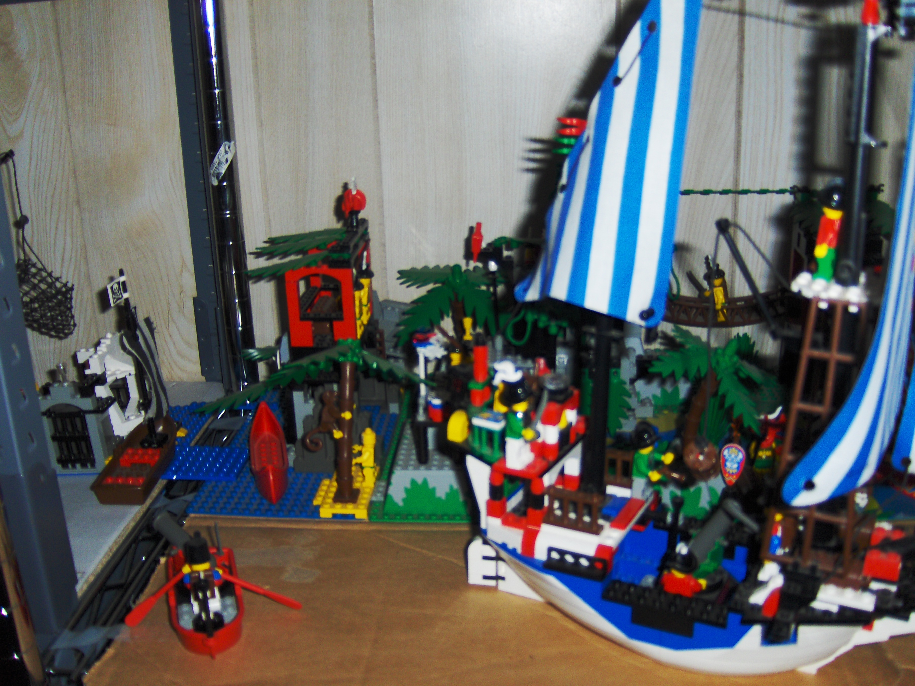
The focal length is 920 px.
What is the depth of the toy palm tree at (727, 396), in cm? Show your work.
Edge pixels: (650, 371), (766, 371)
Actual size ~ 8.0 cm
Apparent size = 766 - 650 = 116 px
Depth = focal length * actual size / apparent size = 920 * 8.0 / 116 = 63.4 cm
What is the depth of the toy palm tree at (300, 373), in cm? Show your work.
Edge pixels: (198, 411), (423, 376)
Actual size ~ 15.6 cm
Apparent size = sqrt((423 - 198)**2 + (411 - 376)**2) = 228 px
Depth = focal length * actual size / apparent size = 920 * 15.6 / 228 = 62.9 cm
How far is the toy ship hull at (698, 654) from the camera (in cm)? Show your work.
Edge pixels: (493, 544), (855, 631)
Actual size ~ 20.4 cm
Apparent size = sqrt((855 - 493)**2 + (631 - 544)**2) = 372 px
Depth = focal length * actual size / apparent size = 920 * 20.4 / 372 = 50.5 cm
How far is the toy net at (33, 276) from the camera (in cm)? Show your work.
Edge pixels: (12, 150), (40, 333)
Actual size ~ 15.1 cm
Apparent size = sqrt((40 - 12)**2 + (333 - 150)**2) = 185 px
Depth = focal length * actual size / apparent size = 920 * 15.1 / 185 = 75.1 cm
